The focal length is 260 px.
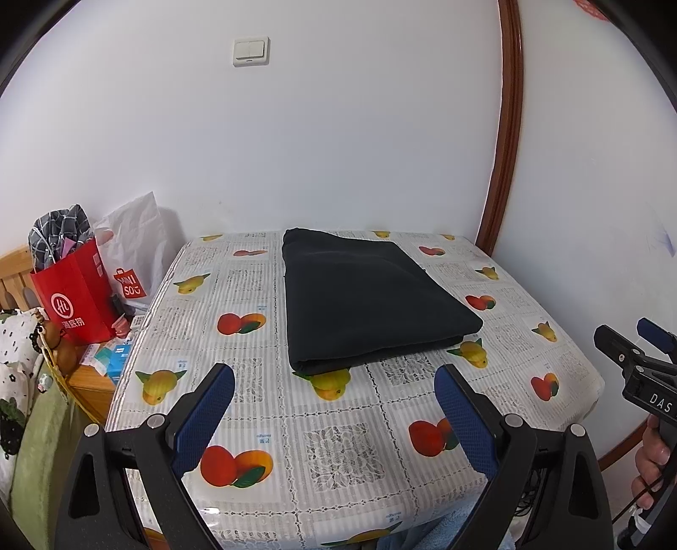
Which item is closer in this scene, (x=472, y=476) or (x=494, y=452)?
(x=494, y=452)

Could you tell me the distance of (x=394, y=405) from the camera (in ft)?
1.005

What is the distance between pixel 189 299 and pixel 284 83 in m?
0.570

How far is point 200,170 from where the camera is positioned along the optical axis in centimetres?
57.8

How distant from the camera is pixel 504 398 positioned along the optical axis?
0.314m

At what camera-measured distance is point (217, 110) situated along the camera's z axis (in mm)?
496

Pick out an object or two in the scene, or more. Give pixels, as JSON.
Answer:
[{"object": "desk", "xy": [563, 364]}]

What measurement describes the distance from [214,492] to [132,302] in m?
0.637

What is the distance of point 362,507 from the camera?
19.8 centimetres

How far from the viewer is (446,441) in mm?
262

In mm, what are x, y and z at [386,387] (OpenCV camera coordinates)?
(64, 127, 328)

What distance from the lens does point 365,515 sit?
19.1cm

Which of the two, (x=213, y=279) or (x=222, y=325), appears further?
(x=213, y=279)

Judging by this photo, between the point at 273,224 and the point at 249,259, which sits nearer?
the point at 249,259

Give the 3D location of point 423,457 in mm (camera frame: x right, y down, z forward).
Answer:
(99, 190, 247)

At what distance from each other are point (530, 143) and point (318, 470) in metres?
1.005

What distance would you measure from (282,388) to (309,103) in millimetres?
652

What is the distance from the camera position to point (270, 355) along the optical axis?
1.195 ft
